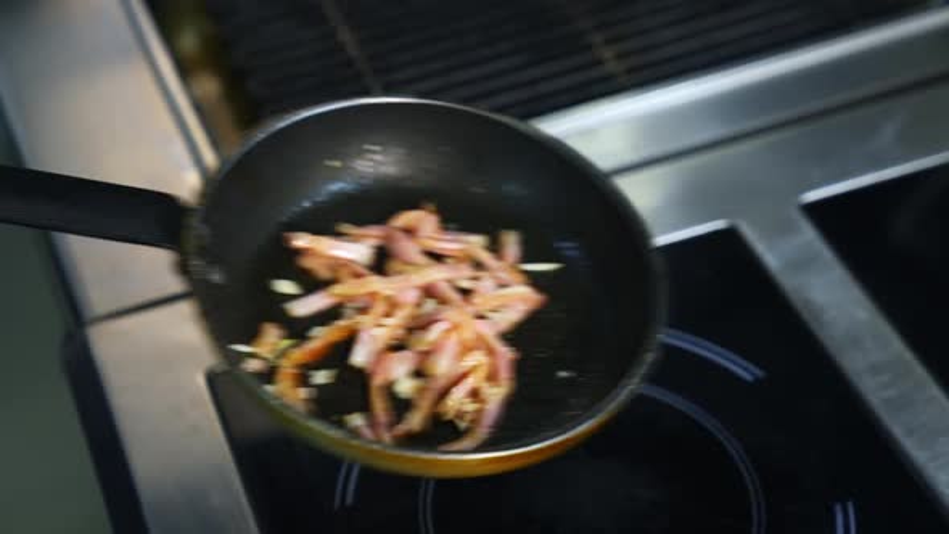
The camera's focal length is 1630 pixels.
width (the pan rim) - 24.7 cm
width (the food in pan) - 13.0 cm
lens-to-food in pan distance - 93.3 cm
depth at the pan rim - 81.7 cm
